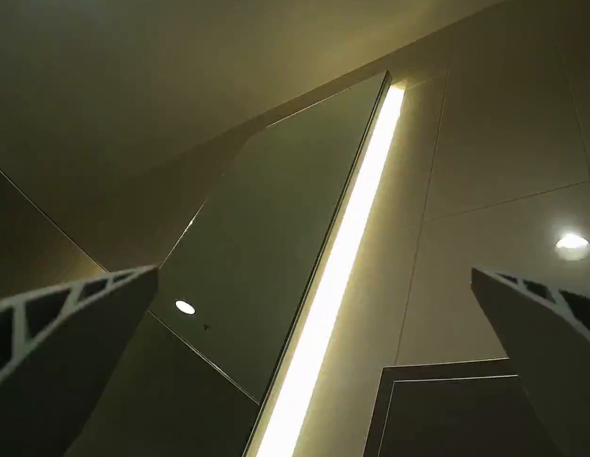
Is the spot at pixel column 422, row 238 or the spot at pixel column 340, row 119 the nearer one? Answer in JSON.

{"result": "spot at pixel column 422, row 238"}

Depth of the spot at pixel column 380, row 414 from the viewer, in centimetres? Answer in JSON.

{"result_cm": 63}

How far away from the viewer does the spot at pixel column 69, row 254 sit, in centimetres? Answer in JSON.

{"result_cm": 130}

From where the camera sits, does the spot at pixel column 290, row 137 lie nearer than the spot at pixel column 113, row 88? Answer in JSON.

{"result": true}

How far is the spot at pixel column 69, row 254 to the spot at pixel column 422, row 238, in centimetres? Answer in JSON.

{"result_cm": 99}

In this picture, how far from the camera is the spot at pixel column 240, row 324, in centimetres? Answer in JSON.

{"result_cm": 88}

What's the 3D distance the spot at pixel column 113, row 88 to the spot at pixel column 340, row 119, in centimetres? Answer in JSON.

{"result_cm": 147}

